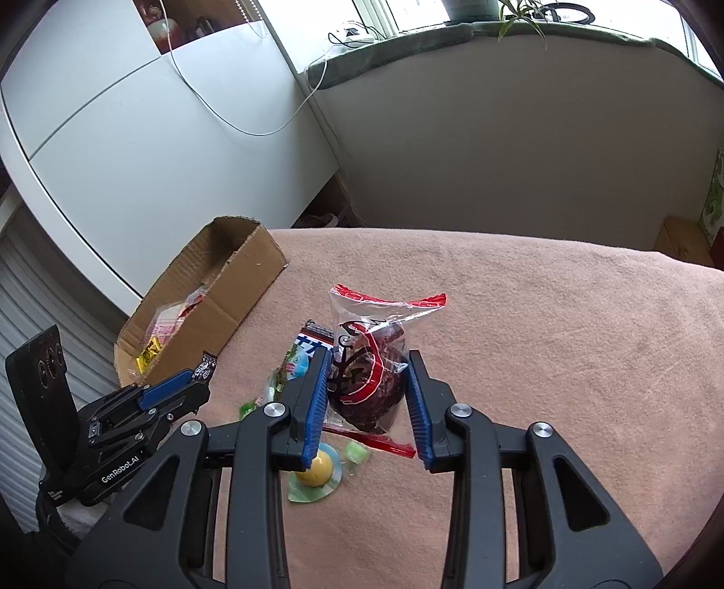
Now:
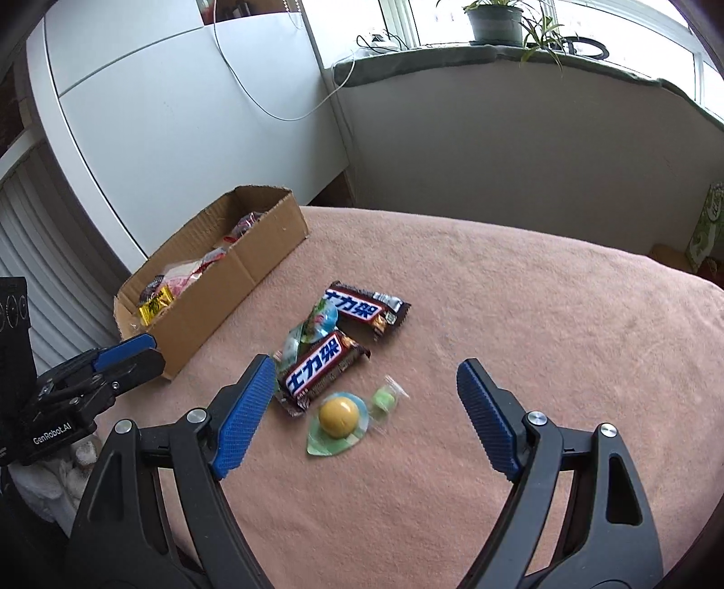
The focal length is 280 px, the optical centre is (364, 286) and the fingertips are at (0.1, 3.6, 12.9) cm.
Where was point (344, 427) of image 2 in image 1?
[316, 478]
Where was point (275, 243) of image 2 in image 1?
[251, 281]
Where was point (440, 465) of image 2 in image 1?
[412, 518]
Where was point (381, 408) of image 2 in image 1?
[352, 461]
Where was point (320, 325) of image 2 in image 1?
[291, 374]
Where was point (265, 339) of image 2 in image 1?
[248, 383]
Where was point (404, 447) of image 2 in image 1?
[377, 499]
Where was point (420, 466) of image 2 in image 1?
[392, 518]
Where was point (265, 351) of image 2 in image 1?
[249, 396]
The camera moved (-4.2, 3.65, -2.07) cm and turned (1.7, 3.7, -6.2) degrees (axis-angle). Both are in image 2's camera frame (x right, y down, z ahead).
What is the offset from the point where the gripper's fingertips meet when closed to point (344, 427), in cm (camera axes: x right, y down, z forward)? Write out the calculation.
Same point in image 1: (316, 478)
Lens distortion: too large to triangulate
Depth ~ 16.5 cm
Right of the camera ~ -1.3 cm
Down from the camera ~ 9.2 cm
From the fingertips = (right, down, depth) - fingertips = (-1.3, 9.2, 16.5) - (0.1, 3.6, 12.9) = (-1.4, 5.6, 3.6) cm
Would the fingertips close on that exact spot? no
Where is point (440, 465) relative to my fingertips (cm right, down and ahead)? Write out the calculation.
Same point in image 1: (412, 518)
Lens distortion: too large to triangulate
Depth ~ 14.4 cm
Right of the camera ~ 4.8 cm
Down from the camera ~ 11.2 cm
From the fingertips = (right, down, depth) - fingertips = (4.8, 11.2, 14.4) - (0.1, 3.6, 12.9) = (4.7, 7.6, 1.5) cm
Would the fingertips close on that exact spot? no
